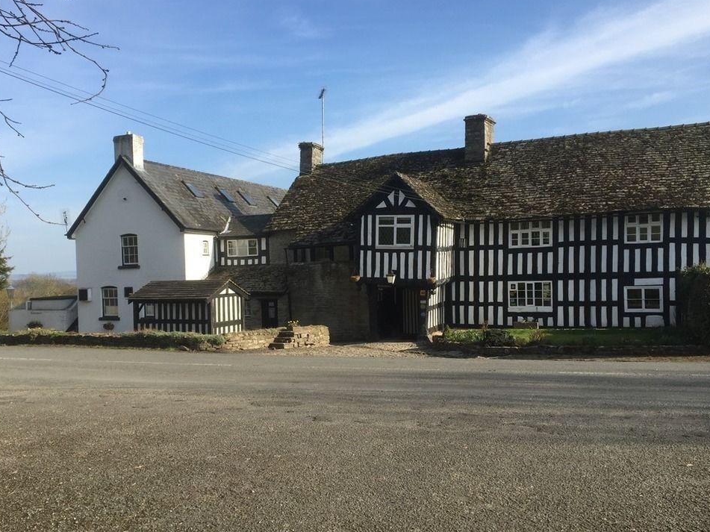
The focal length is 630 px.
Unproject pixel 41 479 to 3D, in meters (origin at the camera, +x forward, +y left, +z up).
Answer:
(6.39, 3.17, -2.16)

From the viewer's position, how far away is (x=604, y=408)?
9.40 m

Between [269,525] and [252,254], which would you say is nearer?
[269,525]

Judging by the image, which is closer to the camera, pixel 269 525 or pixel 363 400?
pixel 269 525

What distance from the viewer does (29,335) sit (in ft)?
80.7

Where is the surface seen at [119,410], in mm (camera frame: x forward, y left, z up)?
(9888, 3690, -2252)

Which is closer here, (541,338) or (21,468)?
(21,468)

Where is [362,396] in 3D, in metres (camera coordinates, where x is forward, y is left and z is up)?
(10.87, -0.13, -2.24)

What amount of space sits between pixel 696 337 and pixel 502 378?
8.77 meters

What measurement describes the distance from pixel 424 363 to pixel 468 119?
15.1m

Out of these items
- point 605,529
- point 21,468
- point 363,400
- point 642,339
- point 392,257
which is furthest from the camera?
point 392,257

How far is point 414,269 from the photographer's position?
24248 millimetres

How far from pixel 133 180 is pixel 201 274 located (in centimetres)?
558

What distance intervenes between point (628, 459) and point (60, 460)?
6165 mm

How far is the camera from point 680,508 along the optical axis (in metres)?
5.32

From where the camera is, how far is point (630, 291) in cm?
2362

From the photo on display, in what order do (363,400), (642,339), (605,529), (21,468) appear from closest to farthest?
(605,529)
(21,468)
(363,400)
(642,339)

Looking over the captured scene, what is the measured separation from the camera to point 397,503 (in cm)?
555

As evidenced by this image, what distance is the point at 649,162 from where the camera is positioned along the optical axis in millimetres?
25093

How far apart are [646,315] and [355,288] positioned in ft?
36.6

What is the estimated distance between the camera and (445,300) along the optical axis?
26386mm

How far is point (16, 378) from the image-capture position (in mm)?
14493

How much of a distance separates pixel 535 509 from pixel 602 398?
5471 mm
